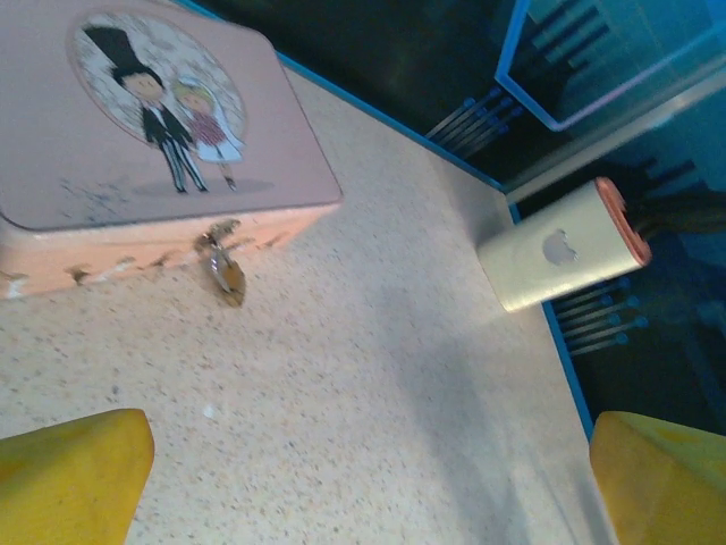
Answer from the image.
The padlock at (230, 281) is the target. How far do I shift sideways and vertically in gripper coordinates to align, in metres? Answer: left: 0.11 / down: 0.09
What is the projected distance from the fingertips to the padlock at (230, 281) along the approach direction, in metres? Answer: 0.23
